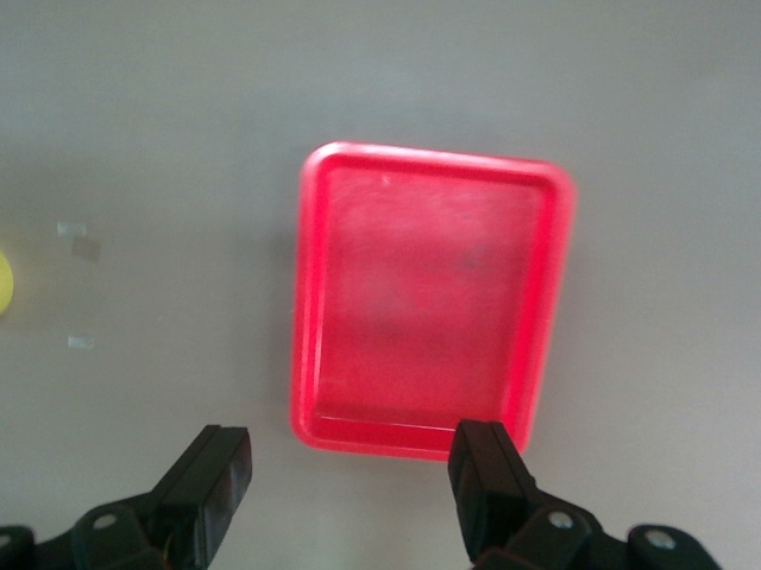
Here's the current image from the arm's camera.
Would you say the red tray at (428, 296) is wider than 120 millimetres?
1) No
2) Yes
2

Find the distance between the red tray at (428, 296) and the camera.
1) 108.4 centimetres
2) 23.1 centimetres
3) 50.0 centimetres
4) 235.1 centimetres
3

